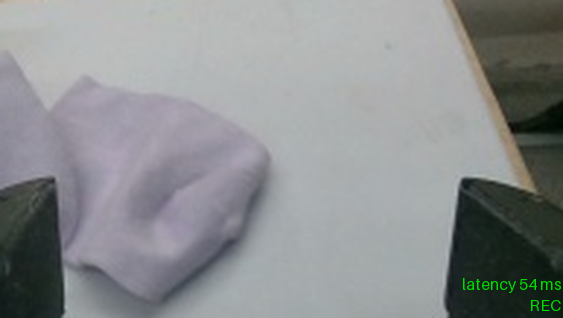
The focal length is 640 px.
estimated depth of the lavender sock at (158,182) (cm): 21.3
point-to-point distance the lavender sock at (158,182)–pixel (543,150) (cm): 128.4
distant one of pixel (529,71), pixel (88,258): pixel (529,71)
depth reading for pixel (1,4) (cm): 43.1
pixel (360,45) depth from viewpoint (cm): 31.8
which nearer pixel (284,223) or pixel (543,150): pixel (284,223)
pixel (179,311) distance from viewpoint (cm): 19.0
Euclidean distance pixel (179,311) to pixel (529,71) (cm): 155.7
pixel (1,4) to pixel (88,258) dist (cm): 31.1
